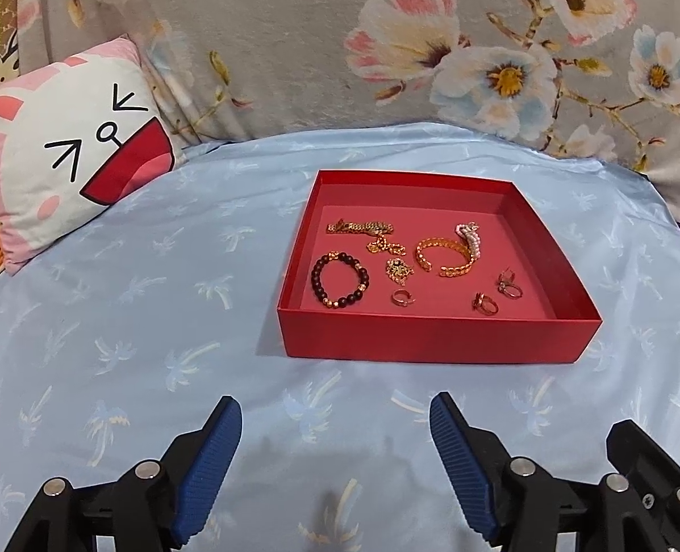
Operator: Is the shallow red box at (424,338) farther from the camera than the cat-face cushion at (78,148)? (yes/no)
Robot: no
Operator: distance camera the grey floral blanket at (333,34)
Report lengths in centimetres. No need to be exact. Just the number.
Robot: 46
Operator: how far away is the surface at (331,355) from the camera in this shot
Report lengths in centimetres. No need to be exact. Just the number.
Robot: 25
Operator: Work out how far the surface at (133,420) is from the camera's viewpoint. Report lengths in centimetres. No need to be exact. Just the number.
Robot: 21
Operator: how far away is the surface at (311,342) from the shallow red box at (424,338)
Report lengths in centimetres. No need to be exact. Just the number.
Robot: 8
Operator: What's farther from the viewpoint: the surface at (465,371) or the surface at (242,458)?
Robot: surface at (465,371)
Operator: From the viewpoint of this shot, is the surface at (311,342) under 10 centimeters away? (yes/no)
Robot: no
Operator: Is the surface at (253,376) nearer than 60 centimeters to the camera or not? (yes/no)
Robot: yes
